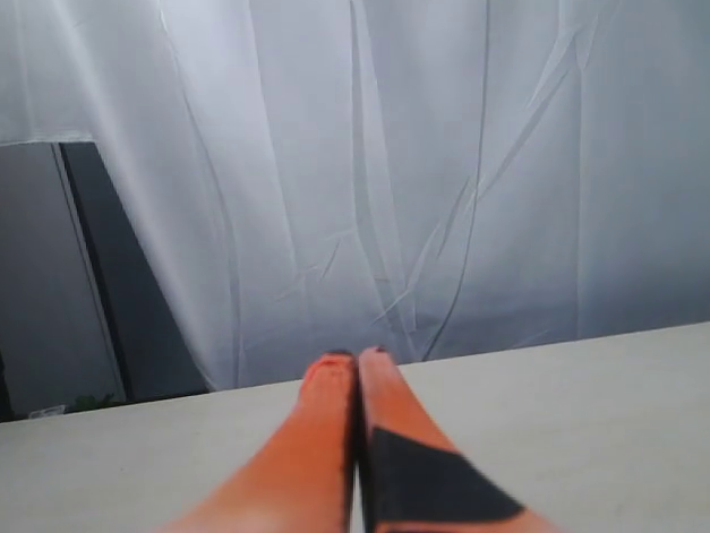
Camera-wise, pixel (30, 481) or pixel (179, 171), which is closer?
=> pixel (30, 481)
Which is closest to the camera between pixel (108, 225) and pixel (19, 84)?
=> pixel (19, 84)
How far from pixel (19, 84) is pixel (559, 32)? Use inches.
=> 26.9 inches
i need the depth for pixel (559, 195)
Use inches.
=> 30.9 inches
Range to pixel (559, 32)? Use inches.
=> 27.7 inches
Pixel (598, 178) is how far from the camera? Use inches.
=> 30.8 inches
